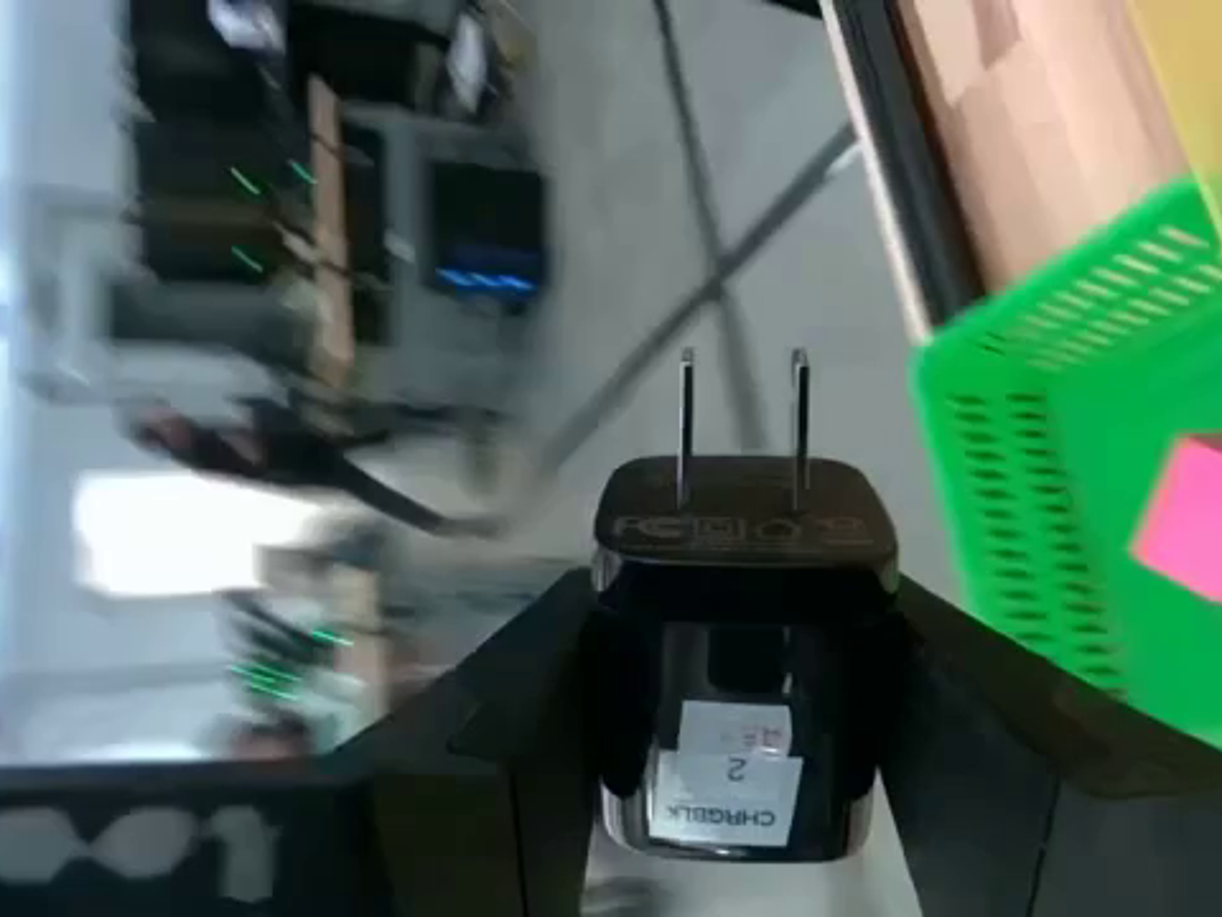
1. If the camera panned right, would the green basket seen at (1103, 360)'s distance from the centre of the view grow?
no
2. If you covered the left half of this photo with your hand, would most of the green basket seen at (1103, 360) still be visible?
yes
